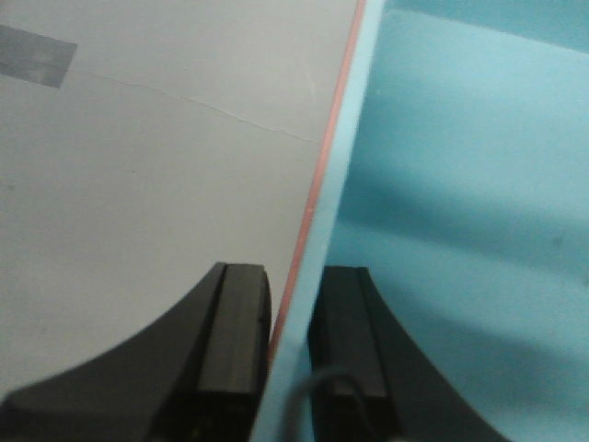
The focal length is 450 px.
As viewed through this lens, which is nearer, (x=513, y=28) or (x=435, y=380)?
(x=435, y=380)

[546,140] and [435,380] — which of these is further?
[546,140]

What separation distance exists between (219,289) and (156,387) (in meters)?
0.037

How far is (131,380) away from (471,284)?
15.0 cm

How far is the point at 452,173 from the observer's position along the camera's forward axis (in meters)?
0.192

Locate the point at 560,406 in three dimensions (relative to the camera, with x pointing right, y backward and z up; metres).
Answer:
(0.105, -0.174, -0.078)

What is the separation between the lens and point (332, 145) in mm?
109

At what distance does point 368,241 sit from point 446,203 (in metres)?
0.036

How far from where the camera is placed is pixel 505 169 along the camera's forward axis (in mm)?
191

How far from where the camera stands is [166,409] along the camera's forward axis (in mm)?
62

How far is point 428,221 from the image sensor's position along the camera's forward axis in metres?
0.188

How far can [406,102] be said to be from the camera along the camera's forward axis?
0.200 meters

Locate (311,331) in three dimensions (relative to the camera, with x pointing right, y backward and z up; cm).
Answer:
(0.6, -9.8, -2.8)

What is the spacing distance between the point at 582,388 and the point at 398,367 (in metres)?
0.141

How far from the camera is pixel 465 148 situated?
0.193 m

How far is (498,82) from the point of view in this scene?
0.647 ft

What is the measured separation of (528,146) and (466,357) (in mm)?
90

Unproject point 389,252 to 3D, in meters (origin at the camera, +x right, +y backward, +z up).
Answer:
(0.044, -0.189, -0.022)

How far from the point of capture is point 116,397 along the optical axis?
0.208ft

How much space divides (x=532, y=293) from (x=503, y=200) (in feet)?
0.126
